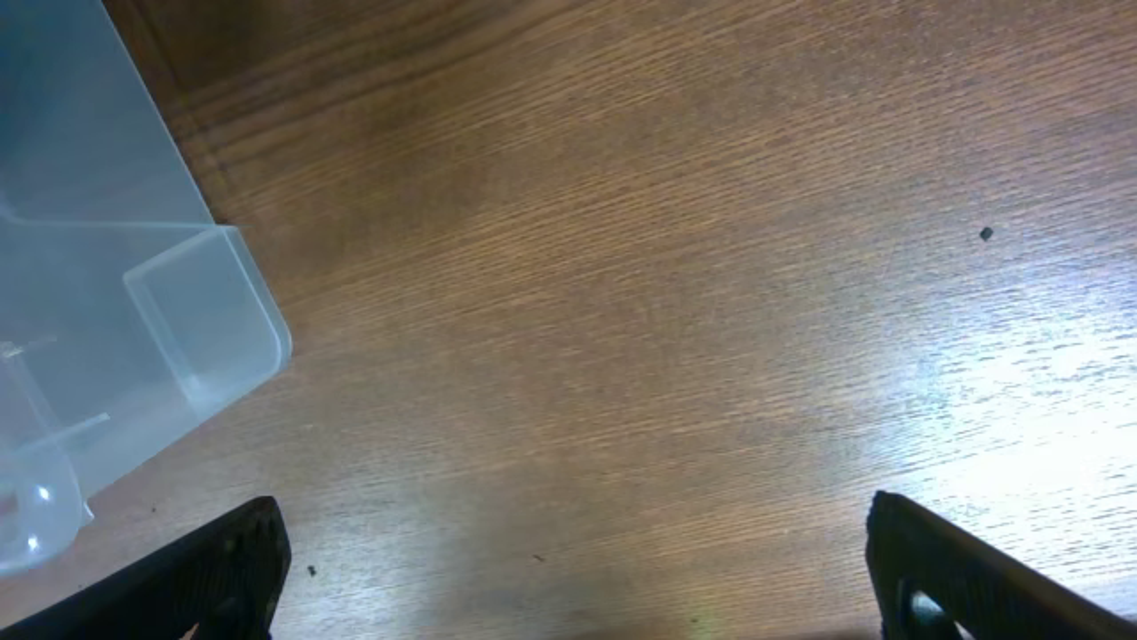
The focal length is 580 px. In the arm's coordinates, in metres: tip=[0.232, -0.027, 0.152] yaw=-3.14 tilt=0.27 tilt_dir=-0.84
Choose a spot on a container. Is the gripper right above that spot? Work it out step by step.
Container: at (144, 331)
Where the gripper would land: (633, 316)
Offset right in the picture ≈ -0.255 m
Offset up in the picture ≈ -0.021 m
Picture right, in the arm's axes = (cos(yaw), sin(yaw)) = (cos(-3.14), sin(-3.14)) = (-1.000, -0.002)
Picture up, in the arm's axes = (-sin(yaw), cos(yaw)) = (0.002, -1.000)
Move = offset right × picture right + offset up × picture up = -0.255 × (-1.000, -0.002) + (-0.021) × (0.002, -1.000) = (0.255, 0.022) m
Target = tip + move = (0.232, -0.027) + (0.255, 0.022) = (0.487, -0.005) m
Distance to move = √(0.255² + 0.022²) = 0.256 m
Lined up (within 0.02 m)? 0.256 ≥ 0.02, so no
